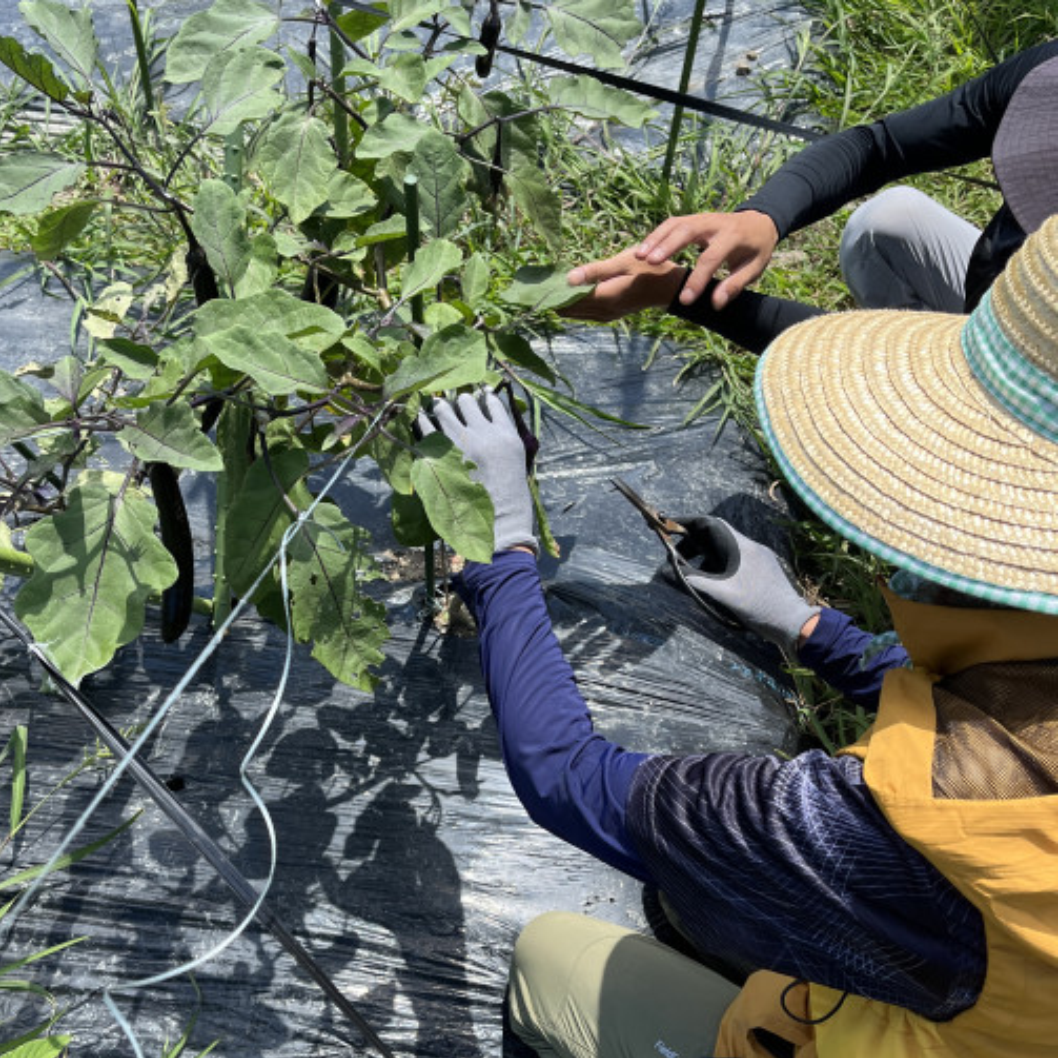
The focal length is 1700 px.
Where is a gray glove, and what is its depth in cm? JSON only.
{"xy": [491, 461], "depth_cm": 151.9}
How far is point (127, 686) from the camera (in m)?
1.758
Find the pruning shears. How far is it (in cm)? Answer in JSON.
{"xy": [684, 554], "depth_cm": 186.6}
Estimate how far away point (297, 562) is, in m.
1.424
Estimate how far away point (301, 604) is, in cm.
144.3
